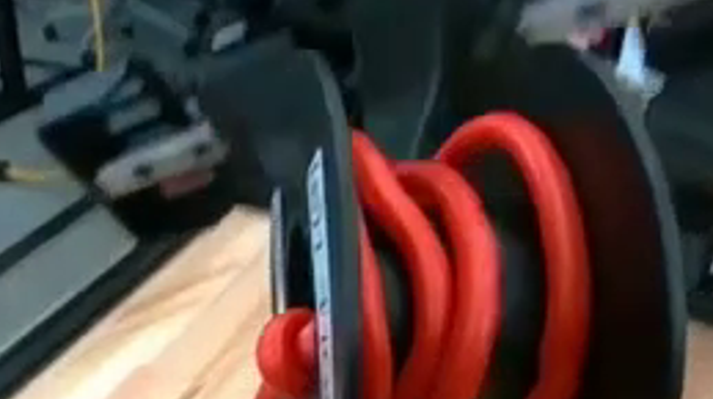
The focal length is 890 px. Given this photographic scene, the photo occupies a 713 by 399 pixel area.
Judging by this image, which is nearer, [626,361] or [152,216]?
[626,361]

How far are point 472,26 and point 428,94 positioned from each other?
0.060ft

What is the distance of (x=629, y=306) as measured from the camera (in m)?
0.114

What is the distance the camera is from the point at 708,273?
2.250ft

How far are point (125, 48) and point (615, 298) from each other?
377.3cm

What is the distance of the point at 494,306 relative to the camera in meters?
0.115

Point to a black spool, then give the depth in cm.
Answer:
(607, 331), 11.6 cm

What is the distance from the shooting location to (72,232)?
2.347 m

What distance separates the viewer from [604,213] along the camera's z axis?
0.122m

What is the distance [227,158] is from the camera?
24.9cm

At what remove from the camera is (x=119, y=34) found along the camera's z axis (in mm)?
3705

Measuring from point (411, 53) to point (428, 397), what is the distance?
0.102 metres

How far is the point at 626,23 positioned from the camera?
0.698 ft

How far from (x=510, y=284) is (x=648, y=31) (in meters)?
0.129

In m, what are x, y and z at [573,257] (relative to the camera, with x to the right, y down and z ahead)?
(0.027, 0.008, 0.120)

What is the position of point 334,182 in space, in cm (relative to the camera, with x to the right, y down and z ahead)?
(-0.3, -0.2, 10.3)
